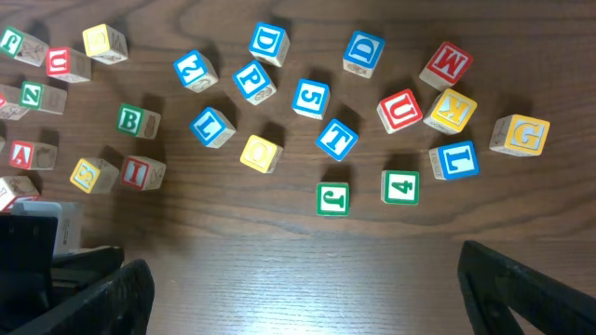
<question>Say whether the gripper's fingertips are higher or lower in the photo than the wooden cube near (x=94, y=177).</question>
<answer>Lower.</answer>
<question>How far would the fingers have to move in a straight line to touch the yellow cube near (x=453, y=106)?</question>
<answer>24.3 centimetres.</answer>
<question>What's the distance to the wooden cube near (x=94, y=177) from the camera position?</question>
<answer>32.7 centimetres.</answer>
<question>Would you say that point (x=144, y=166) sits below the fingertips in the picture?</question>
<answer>No.</answer>
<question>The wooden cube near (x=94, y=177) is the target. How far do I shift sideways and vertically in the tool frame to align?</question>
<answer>Left: 22.0 centimetres; down: 7.6 centimetres.</answer>
